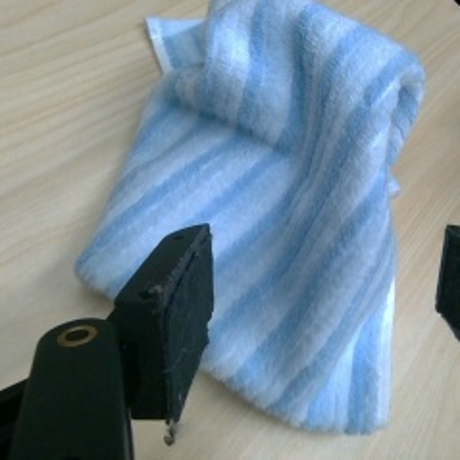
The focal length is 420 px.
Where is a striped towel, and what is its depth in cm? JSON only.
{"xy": [297, 191], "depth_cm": 17.0}
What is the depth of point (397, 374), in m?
0.208
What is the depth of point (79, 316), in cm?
16.4
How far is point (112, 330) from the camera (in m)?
0.067
